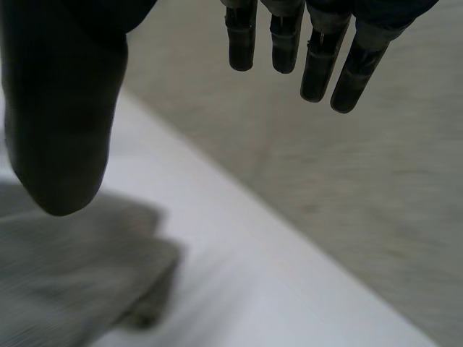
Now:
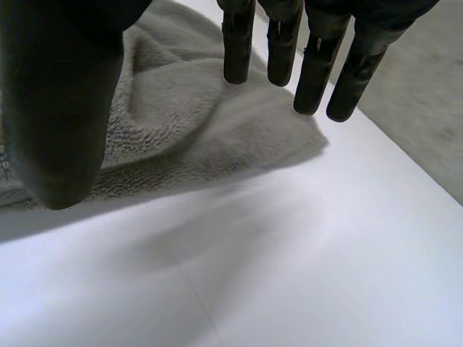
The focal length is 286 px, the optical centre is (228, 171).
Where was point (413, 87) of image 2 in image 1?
[281, 176]
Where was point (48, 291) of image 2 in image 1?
out of view
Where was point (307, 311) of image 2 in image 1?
out of view
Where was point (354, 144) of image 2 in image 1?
[247, 229]
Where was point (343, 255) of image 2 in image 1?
[252, 333]
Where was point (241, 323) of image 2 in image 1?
out of view
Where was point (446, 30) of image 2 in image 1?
[292, 139]
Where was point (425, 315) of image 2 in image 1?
out of view
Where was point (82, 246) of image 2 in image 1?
out of view
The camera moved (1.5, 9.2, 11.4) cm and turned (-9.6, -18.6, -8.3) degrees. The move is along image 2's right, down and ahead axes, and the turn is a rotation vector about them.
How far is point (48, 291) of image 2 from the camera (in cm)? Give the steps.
Match in image 1: out of view, so can't triangulate
Depth: about 22.1 cm
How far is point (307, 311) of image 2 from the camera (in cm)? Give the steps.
Match in image 1: out of view, so can't triangulate
Depth: about 28.0 cm
